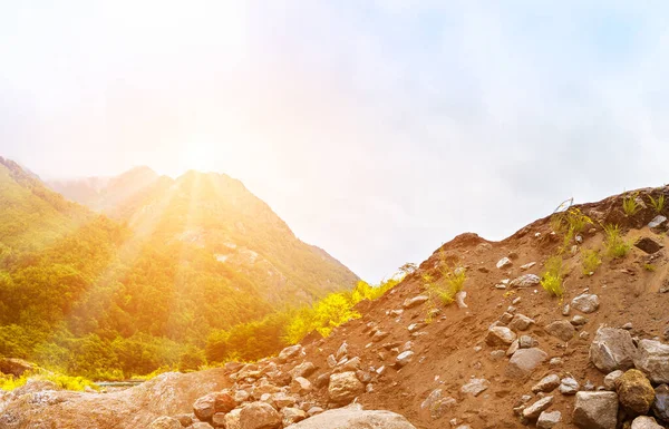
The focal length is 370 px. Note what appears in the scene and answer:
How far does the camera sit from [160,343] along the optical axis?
69062 mm

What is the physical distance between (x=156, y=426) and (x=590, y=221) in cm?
948

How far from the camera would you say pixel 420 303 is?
29.7 ft

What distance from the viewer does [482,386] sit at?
208 inches

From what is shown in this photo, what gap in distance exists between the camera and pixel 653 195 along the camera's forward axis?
288 inches

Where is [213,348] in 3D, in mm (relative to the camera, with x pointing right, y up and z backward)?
(-6599, -7298, -20250)

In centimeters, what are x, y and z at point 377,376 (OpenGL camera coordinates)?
(81, -306, -702)

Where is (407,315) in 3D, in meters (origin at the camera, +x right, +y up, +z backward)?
(1.74, -2.41, -8.83)

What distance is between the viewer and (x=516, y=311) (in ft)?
21.2

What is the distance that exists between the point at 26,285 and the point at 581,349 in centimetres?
8554

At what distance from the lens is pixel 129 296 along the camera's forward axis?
78.7 meters

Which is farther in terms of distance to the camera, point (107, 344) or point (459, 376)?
point (107, 344)

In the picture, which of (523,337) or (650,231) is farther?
(650,231)

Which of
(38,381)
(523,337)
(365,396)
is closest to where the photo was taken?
(523,337)

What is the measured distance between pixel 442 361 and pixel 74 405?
7561 mm

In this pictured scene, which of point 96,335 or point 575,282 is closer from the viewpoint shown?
point 575,282

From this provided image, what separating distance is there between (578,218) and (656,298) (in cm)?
313

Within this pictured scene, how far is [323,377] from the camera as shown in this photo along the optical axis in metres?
7.64

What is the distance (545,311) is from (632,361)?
1.80 meters

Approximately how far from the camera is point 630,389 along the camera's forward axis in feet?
12.8

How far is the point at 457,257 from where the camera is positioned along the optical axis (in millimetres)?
10117

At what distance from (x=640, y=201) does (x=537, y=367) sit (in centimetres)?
448

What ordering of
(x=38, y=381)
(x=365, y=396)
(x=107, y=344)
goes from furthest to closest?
(x=107, y=344)
(x=38, y=381)
(x=365, y=396)
